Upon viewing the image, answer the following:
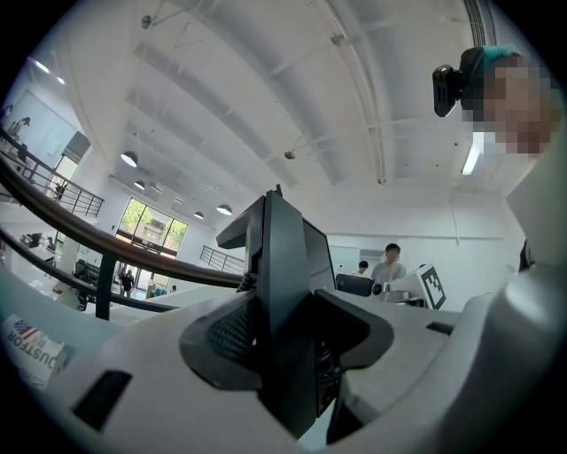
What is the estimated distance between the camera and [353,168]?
9.511 ft

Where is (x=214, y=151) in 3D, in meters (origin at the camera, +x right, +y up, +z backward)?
(-2.094, 2.217, -3.440)

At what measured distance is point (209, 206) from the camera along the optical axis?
6.127m

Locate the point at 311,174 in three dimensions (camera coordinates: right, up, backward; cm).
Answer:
(76.0, 146.6, -366.5)

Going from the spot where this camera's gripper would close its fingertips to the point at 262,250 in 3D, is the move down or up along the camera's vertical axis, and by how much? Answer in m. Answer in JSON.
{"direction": "up", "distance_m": 0.035}

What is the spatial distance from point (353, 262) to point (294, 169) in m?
3.511

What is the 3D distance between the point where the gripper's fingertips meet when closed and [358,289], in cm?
146.8

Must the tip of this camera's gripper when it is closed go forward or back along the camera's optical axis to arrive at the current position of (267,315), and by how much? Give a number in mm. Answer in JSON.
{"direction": "back", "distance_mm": 32}

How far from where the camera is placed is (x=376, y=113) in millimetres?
1434

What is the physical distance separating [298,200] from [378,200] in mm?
2296

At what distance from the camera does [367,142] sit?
211.2 cm

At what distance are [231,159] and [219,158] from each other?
44.8 centimetres

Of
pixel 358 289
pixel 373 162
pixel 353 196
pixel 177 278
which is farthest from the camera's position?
pixel 353 196

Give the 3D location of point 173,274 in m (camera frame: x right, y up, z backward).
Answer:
(-0.478, -0.211, -0.456)

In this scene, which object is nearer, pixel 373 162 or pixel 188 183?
pixel 373 162

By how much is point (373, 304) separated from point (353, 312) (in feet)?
0.045

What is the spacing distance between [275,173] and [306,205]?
4.347ft

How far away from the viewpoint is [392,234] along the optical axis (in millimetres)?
2280

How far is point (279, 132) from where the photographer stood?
2.723m

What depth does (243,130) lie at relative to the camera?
111.21 inches

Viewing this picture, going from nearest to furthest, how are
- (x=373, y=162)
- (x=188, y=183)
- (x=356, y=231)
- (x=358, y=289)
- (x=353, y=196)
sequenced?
(x=358, y=289) < (x=373, y=162) < (x=356, y=231) < (x=353, y=196) < (x=188, y=183)

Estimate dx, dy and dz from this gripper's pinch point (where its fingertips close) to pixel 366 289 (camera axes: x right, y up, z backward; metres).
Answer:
(0.816, -0.599, -1.049)

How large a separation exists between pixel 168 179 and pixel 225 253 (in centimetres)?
397.2

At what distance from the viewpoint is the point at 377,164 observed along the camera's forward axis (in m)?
2.267

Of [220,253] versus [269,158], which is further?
[220,253]

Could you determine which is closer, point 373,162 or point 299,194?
point 373,162

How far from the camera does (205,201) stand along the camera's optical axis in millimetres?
5800
